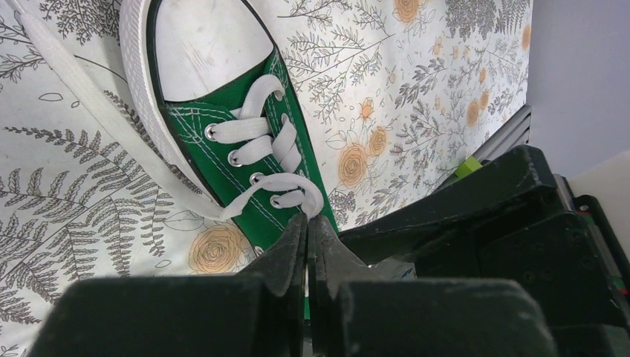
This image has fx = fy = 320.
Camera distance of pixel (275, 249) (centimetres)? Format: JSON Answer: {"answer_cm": 9.7}
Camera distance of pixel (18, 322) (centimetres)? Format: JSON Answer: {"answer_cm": 15.8}
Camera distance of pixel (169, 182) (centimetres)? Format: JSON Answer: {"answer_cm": 19.3}
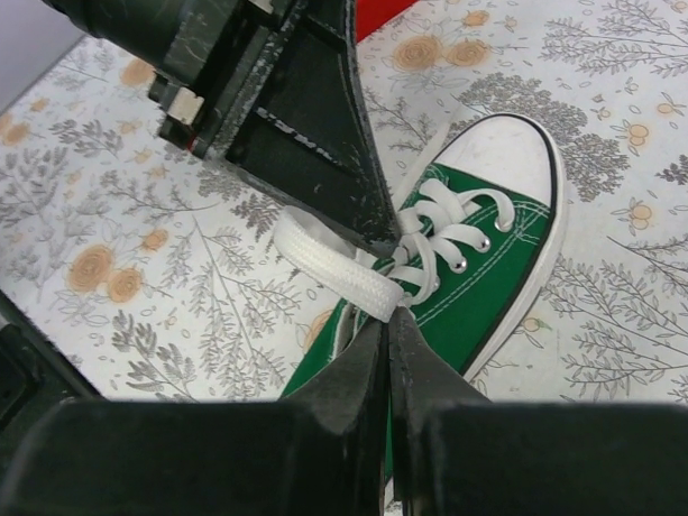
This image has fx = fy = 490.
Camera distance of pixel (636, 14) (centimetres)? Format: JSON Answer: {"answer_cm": 32.9}
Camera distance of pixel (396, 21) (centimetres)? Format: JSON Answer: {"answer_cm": 40.7}
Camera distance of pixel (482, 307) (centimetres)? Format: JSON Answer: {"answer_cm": 23.8}
